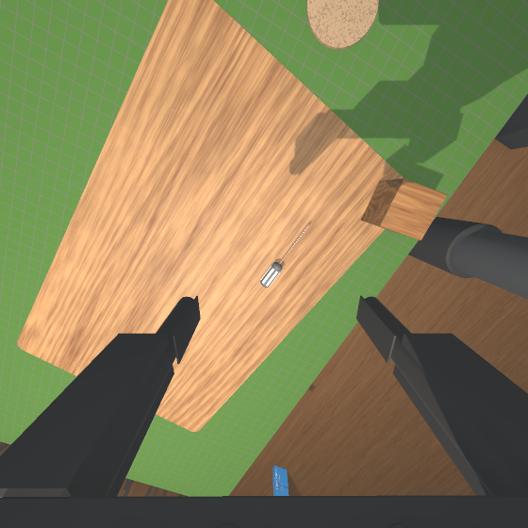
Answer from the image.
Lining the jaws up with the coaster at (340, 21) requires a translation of 8.6 cm to the right and 26.3 cm up.
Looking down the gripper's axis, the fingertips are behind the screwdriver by 20.7 cm.
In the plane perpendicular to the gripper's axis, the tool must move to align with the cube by 17.2 cm to the right and 4.6 cm up.
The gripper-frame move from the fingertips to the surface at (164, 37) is 13.5 cm to the left, 24.9 cm up and 23.7 cm forward.
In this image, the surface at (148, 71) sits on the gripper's left.
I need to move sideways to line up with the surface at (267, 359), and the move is 0.2 cm to the left.
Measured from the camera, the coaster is 26.4 cm away.
